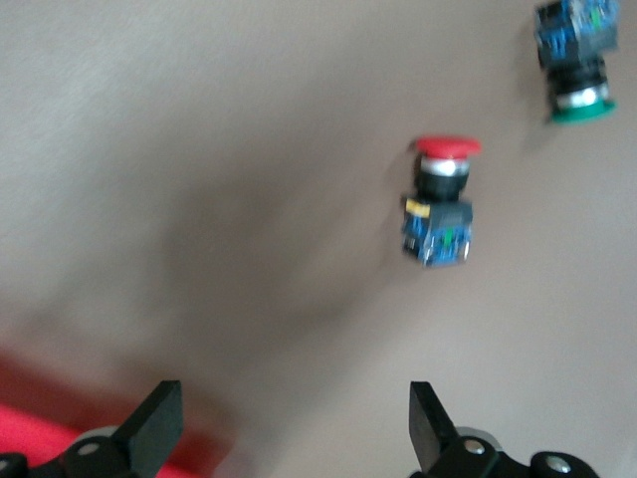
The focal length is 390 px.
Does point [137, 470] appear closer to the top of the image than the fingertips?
No.
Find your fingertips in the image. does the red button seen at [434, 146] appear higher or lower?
Higher.
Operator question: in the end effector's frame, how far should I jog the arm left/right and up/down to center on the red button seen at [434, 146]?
Right: 8.0 cm, then up: 11.5 cm.
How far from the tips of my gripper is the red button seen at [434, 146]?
16.3 cm.
